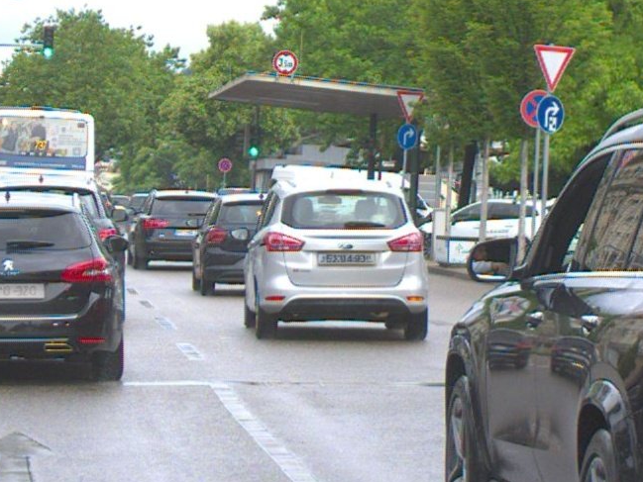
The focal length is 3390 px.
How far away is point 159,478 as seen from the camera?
1764 centimetres

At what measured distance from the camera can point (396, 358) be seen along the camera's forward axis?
2950cm

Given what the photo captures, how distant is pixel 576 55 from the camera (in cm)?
5373

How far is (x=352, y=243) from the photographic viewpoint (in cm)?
3258

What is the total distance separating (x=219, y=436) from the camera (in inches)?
811

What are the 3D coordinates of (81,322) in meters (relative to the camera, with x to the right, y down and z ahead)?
(-1.78, 0.60, 25.19)

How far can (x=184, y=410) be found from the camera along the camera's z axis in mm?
23036

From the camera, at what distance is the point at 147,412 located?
882 inches

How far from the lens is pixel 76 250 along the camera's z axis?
2533 cm

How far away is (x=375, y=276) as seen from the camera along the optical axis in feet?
107
